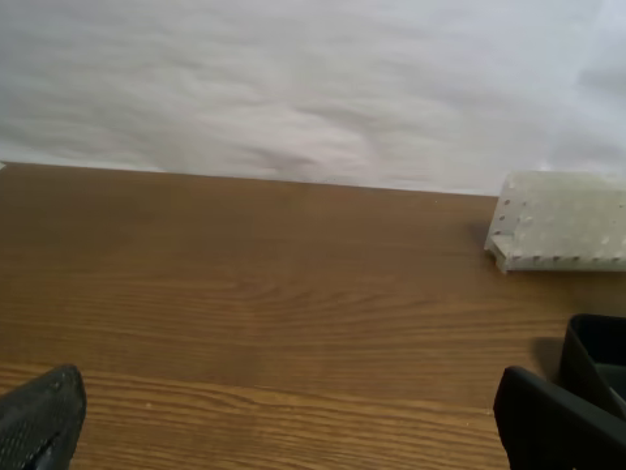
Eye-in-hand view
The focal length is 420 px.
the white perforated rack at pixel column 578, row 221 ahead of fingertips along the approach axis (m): 0.332
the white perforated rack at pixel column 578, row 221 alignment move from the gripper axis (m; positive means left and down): [-0.272, 0.101]
